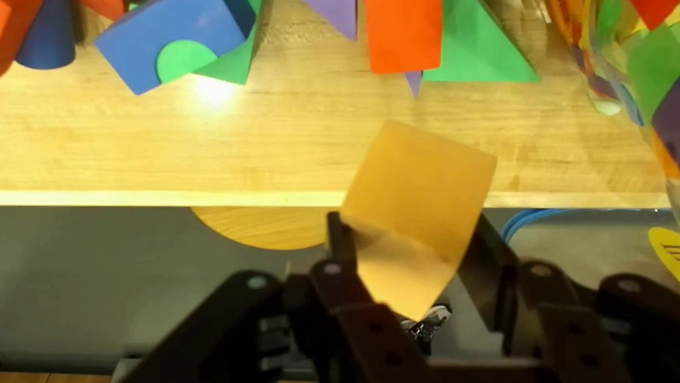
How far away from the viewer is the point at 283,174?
0.418 meters

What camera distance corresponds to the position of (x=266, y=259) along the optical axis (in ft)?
6.601

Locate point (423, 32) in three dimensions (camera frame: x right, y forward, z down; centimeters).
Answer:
(4.3, 25.5, -8.1)

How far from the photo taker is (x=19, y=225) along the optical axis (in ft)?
6.345

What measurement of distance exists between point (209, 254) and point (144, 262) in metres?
0.299

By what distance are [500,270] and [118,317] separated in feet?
8.278

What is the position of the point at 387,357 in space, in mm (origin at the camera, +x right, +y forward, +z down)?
(8, 88, 29)

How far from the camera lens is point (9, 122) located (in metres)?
0.393

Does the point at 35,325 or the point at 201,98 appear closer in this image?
the point at 201,98

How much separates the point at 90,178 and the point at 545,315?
422 millimetres

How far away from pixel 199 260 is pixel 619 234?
183.8cm

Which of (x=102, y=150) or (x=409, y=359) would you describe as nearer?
(x=409, y=359)

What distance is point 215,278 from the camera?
6.907ft

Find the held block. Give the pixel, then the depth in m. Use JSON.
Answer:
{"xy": [426, 186], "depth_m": 0.149}

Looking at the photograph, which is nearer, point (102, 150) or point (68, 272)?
point (102, 150)

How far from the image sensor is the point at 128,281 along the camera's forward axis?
215.1 cm

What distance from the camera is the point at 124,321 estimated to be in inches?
92.18

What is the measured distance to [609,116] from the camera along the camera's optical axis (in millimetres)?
361
